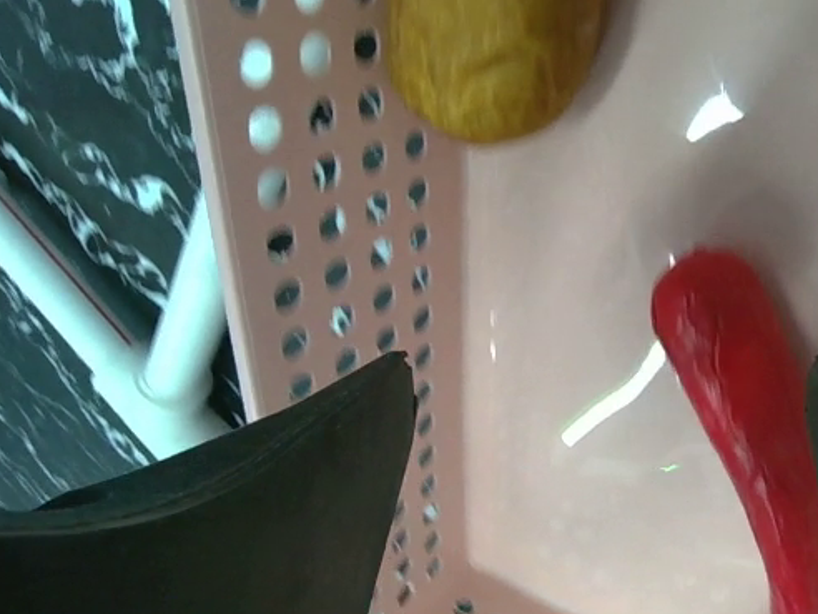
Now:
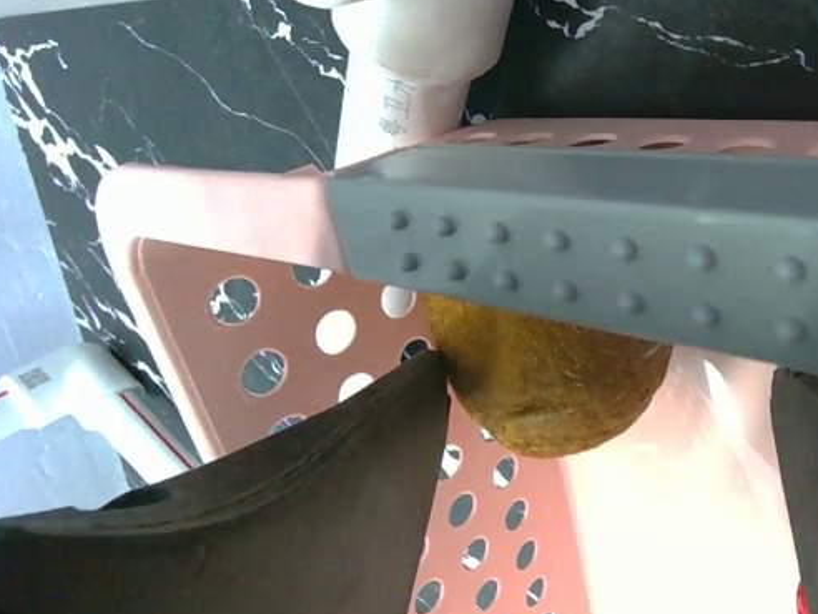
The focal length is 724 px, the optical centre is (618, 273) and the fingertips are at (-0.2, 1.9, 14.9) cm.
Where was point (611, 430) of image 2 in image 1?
[548, 104]
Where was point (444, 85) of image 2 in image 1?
out of view
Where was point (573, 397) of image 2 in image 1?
[533, 47]
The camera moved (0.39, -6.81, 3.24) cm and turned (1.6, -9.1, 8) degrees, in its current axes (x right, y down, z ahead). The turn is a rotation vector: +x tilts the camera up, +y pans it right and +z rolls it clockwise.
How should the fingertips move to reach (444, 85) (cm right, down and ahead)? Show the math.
Same point in image 1: out of view, so can't triangulate
Depth by eye ≈ 13.4 cm
Right of the camera = (x - centre x) * depth / focal length = (444 - 618) * 13.4 / 724 = -3.2 cm
Down from the camera = (y - centre y) * depth / focal length = (85 - 273) * 13.4 / 724 = -3.5 cm
Offset = (right, down, depth) - fingertips = (-3.2, -3.5, 13.4) - (-0.2, 1.9, 14.9) = (-3.0, -5.4, -1.5) cm
Between the fingers? no
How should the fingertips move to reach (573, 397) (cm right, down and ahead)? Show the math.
Same point in image 1: (533, 47)
Lens distortion: small
Without the rotation = (533, 47) rotated by (-1.6, 9.1, -8) degrees = (620, 77)
Parallax in y = 77 - 397 = -320 px
Pixels from centre = 77 - 273 = -196 px
Depth = (focal length * move down - pixels from centre * move ahead) / parallax = (724 * (-6.81) - (-196) * 3.24) / (-320) = (-4930.44 - (-635.04)) / (-320) = -4295.4 / (-320) = 13.4 cm
Right of the camera = (x - centre x) * depth / focal length = (573 - 618) * 13.4 / 724 = -0.8 cm
Down from the camera = (y - centre y) * depth / focal length = (397 - 273) * 13.4 / 724 = 2.3 cm
Offset = (right, down, depth) - fingertips = (-0.8, 2.3, 13.4) - (-0.2, 1.9, 14.9) = (-0.6, 0.4, -1.5) cm
Between the fingers? yes
